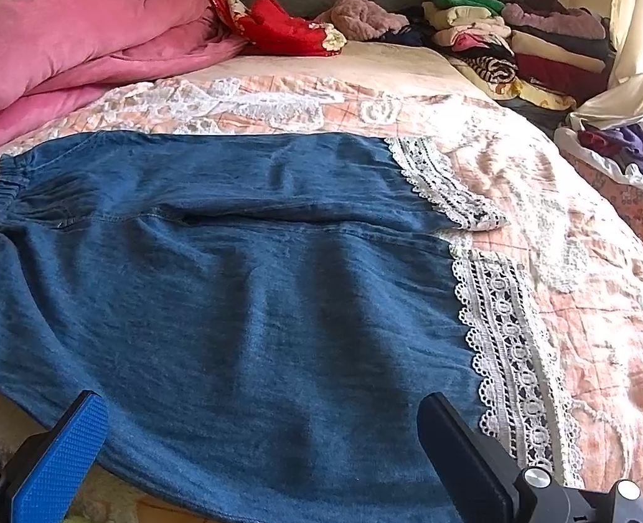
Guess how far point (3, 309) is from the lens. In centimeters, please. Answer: about 19.4 cm
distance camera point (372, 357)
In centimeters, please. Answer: about 20.8 cm
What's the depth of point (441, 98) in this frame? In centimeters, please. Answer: about 68.8 cm
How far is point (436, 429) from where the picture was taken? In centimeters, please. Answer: about 9.8 cm
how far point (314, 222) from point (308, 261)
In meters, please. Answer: about 0.043 m
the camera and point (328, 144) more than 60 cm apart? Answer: no
